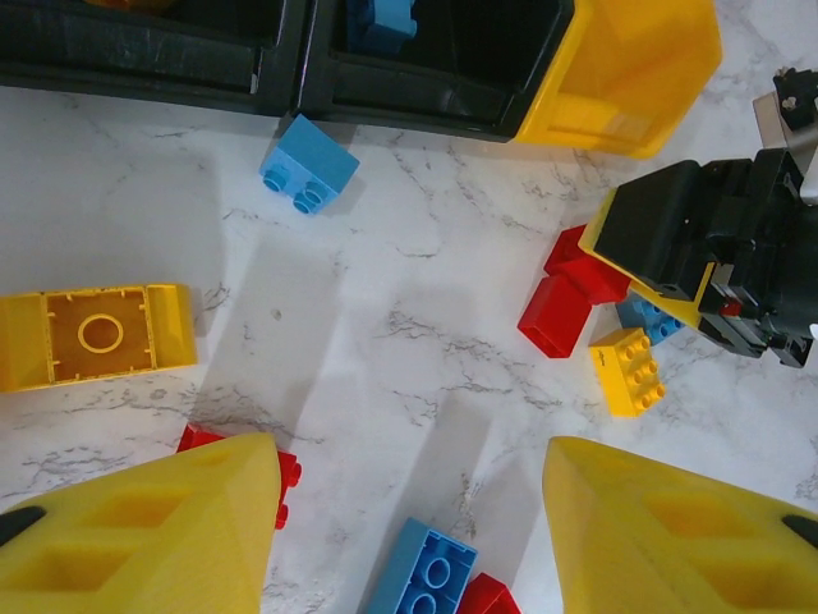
If the photo were rotated 180 degrees, which side of the small yellow block at (626, 371) would the upturned yellow brick at (96, 335) be on, left or right?

right

Which way would a fan aimed from the small yellow block at (626, 371) at the small blue block at (309, 163) push the air, left or right as seen by the camera?

left

If this picture were rotated 90 degrees clockwise, which of the upturned yellow brick at (96, 335) or the small blue block at (309, 163) would be further left?

the upturned yellow brick

